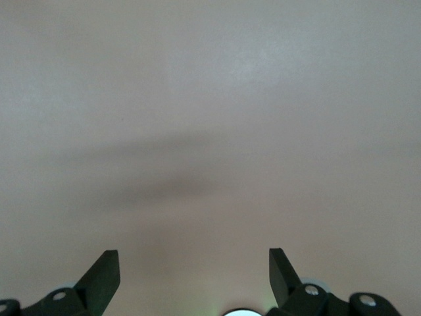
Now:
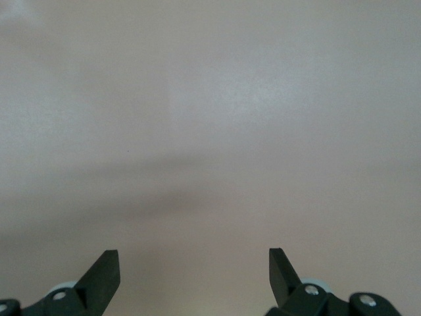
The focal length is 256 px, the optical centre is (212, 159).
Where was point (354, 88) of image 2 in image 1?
[380, 36]
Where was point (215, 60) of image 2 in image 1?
[215, 9]
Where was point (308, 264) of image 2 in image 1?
[322, 236]
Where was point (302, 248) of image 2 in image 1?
[316, 220]
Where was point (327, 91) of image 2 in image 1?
[346, 41]
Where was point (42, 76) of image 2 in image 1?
[19, 35]
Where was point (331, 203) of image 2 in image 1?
[349, 170]
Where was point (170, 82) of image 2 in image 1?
[164, 38]
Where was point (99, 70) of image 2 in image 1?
[83, 26]
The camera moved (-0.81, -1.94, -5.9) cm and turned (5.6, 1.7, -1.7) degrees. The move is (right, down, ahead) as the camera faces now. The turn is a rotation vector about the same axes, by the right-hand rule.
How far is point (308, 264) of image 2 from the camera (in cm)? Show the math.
Same point in image 1: (322, 236)
Lens distortion: small
With the camera's turn undone = (322, 236) rotated by (-5.6, -1.7, 1.7) degrees = (314, 266)
Shift in x = 314 − 308 = 6 px, too small to triangulate
Estimated depth ≈ 65.6 cm
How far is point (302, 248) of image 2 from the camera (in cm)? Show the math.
Same point in image 1: (316, 220)
Lens distortion: small
With the camera's turn undone = (316, 220) rotated by (-5.6, -1.7, 1.7) degrees = (308, 249)
Shift in x = 308 − 302 = 6 px, too small to triangulate
Estimated depth ≈ 64.9 cm
